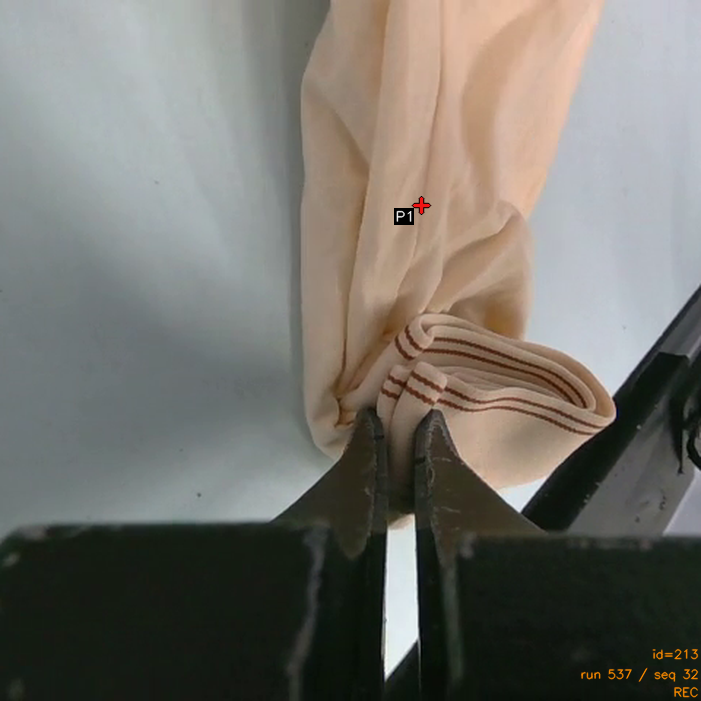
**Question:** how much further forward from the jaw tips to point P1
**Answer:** 0.03 metres

